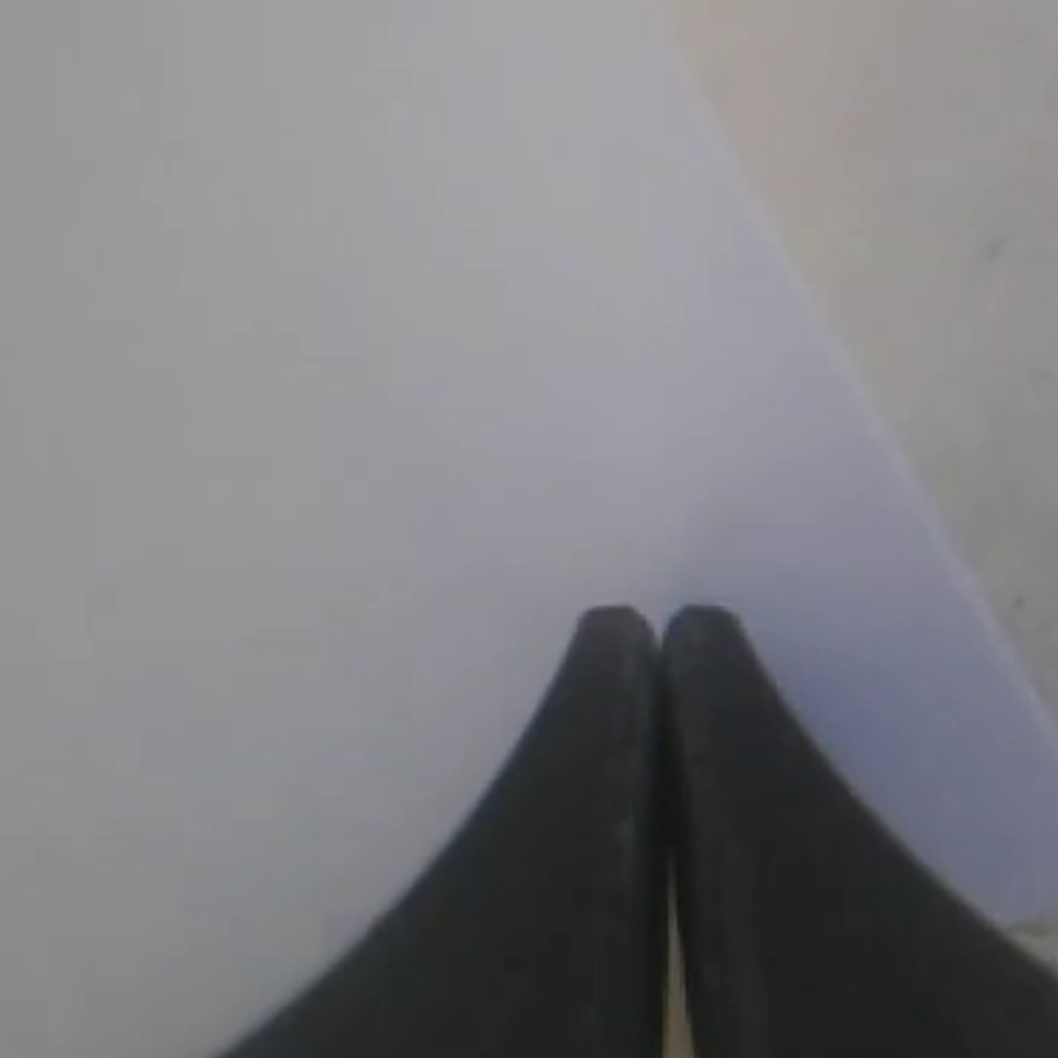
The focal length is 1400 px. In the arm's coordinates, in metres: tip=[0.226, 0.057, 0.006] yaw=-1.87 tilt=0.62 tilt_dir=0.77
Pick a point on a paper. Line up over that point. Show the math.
Paper: pixel (263, 294)
Where the gripper would land: (677, 729)
Offset right in the picture: about -0.054 m
Offset up in the picture: about 0.036 m
Picture right, in the arm's axes = (cos(yaw), sin(yaw)) = (cos(-1.87), sin(-1.87)) = (-0.295, -0.956)
Picture up, in the arm's axes = (-sin(yaw), cos(yaw)) = (0.956, -0.295)
Move = offset right * picture right + offset up * picture up = -0.054 * (-0.295, -0.956) + 0.036 * (0.956, -0.295) = (0.050, 0.041) m
New position = tip + move = (0.226, 0.057) + (0.050, 0.041) = (0.276, 0.098) m
Length of the move = sqrt(0.050^2 + 0.041^2) = 0.065 m
Already lined up (within 0.02 m)? 0.065 >= 0.02, so no
